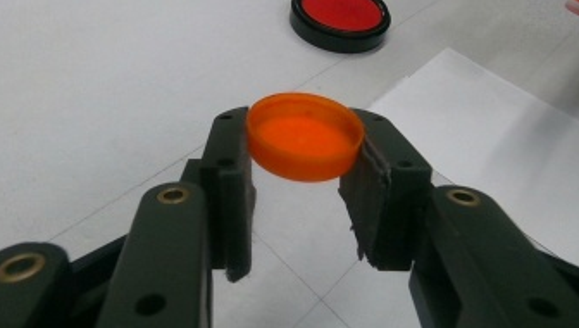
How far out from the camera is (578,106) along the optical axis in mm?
251

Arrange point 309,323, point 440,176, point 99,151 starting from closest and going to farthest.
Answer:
1. point 309,323
2. point 99,151
3. point 440,176

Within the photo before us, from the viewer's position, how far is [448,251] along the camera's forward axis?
7.0 centimetres

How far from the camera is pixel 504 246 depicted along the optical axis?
0.066m

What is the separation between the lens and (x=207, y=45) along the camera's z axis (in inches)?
9.17

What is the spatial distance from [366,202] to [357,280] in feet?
0.231

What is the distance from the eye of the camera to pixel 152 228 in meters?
0.066

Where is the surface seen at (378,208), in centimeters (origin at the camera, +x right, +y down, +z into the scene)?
(2.1, 1.0, 8.8)

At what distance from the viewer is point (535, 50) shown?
0.284 meters

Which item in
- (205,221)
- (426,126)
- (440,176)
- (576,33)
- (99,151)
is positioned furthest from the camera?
(576,33)

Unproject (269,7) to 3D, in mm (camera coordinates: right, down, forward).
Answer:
(-15, -111, 269)

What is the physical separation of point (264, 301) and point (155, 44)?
0.169 meters

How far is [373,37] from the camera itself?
245mm

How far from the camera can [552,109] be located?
9.63 inches

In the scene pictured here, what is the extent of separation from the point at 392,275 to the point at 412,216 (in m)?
0.080

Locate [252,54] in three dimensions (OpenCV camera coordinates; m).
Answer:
(-0.023, -0.068, 0.234)

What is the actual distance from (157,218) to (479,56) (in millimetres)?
269

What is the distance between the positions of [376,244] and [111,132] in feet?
0.481

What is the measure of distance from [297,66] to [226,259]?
17.0 centimetres

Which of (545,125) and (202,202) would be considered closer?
(202,202)

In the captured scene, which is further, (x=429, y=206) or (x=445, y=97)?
(x=445, y=97)

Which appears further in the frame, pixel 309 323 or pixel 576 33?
pixel 576 33

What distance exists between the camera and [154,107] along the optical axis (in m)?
0.195
